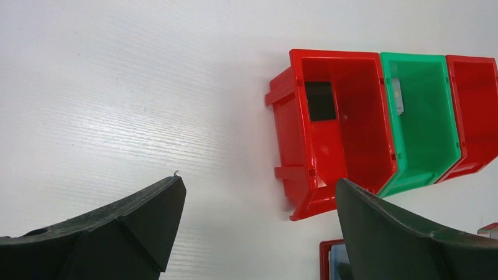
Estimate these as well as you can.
1. I'd like the distance from the camera to the green bin at column 416, row 73.
15.0 inches
2. Left or right: which way must the jaws travel to line up with the green bin at column 416, row 73?
right
